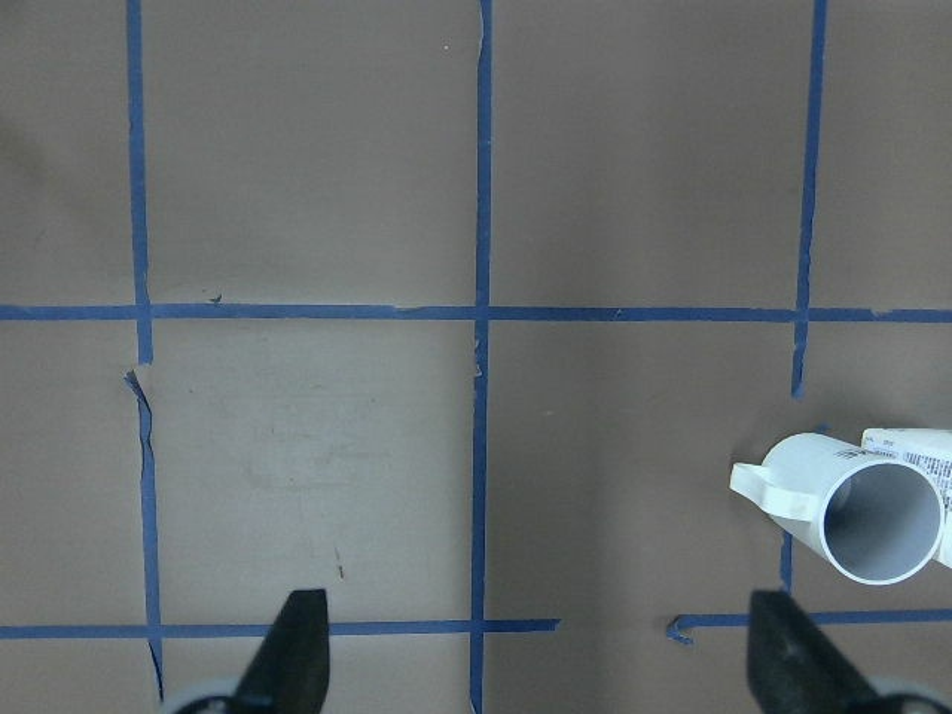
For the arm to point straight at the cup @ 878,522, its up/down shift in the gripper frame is 3.7 inches down.
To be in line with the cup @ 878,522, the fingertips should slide 10.5 inches right.
